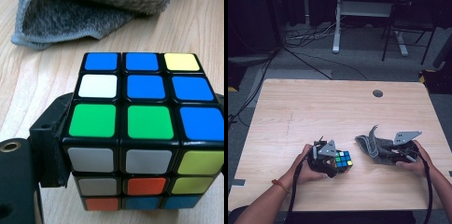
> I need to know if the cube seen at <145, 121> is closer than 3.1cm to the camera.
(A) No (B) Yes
(A) No
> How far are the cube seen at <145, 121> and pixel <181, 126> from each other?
1.3cm
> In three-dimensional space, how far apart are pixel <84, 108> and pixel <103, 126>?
1.1cm
